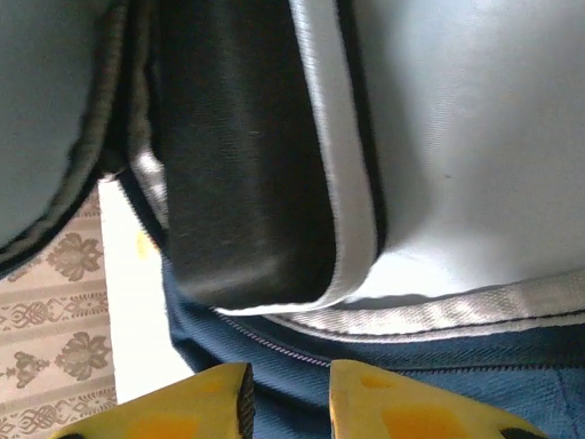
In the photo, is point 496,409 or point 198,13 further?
point 198,13

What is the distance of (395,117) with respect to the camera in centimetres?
11.3

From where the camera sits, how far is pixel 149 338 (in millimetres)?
458

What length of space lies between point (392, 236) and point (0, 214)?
10.3cm

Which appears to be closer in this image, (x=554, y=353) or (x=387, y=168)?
(x=554, y=353)

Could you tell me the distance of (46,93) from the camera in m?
0.135

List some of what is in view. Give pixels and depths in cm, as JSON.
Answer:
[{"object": "black case", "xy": [241, 143], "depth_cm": 10.4}]

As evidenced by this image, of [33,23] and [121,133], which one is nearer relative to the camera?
[33,23]

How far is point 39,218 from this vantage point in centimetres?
12.6

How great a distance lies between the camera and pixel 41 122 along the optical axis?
0.436ft

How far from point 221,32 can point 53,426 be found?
2.169 ft

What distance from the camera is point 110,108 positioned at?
0.534ft

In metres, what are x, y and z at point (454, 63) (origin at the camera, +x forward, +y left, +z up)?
(0.100, -0.036, 0.035)

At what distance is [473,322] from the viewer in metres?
0.105

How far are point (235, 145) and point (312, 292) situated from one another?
3.9 centimetres

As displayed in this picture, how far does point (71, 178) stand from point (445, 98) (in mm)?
113

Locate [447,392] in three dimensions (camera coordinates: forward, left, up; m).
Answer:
(0.074, -0.026, -0.029)

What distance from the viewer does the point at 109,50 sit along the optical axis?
0.165 m
